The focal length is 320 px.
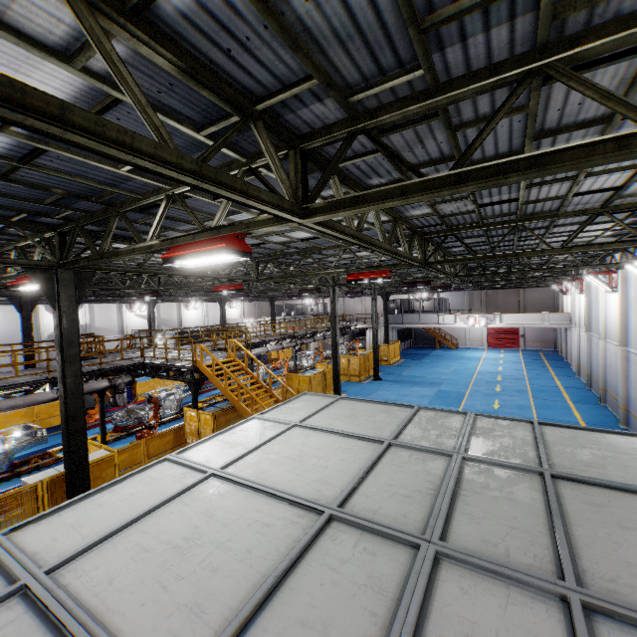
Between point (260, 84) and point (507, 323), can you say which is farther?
point (507, 323)

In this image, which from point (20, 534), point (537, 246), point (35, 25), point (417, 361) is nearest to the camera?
point (35, 25)

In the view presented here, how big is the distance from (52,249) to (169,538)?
29.2ft

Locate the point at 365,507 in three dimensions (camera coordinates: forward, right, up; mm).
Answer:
(3641, 540, -2156)

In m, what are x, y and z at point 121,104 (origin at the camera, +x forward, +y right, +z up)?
(3.62, -2.23, 2.44)

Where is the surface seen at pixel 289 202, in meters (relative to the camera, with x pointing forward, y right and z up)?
(4.20, -0.39, 1.53)

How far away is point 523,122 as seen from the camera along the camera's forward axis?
4.34 metres

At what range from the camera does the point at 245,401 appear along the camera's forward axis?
1570 cm

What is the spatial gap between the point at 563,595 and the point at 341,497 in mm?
2074

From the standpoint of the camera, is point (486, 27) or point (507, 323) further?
point (507, 323)

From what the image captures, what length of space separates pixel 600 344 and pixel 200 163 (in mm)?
24835

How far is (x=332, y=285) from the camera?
843 inches

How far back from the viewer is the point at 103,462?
10.2m

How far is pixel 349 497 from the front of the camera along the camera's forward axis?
3.84 meters

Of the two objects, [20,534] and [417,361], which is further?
[417,361]

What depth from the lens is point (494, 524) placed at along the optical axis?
3285 millimetres

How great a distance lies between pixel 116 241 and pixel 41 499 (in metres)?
7.81

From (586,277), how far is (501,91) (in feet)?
65.2

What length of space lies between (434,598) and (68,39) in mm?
5525

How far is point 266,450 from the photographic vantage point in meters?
5.18

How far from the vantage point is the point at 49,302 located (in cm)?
816

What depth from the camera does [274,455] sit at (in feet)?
16.4

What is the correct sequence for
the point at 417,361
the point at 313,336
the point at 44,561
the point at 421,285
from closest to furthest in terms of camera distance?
the point at 44,561
the point at 421,285
the point at 313,336
the point at 417,361
